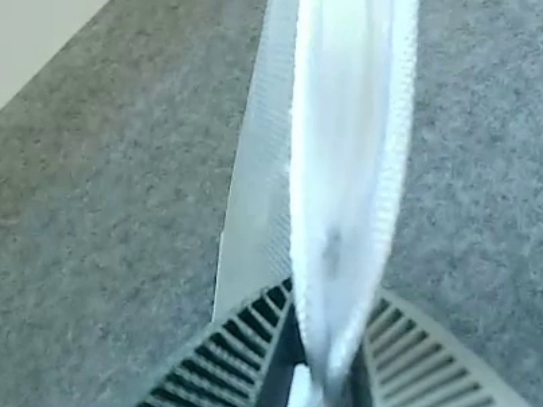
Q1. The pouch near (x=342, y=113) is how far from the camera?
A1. Approx. 3.9in

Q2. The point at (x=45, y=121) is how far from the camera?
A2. Approx. 17.1in

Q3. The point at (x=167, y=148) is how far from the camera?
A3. Approx. 14.7in

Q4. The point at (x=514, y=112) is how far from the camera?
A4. Approx. 11.5in

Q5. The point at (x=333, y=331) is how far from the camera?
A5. Approx. 4.2in

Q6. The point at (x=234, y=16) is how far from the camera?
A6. Approx. 16.5in

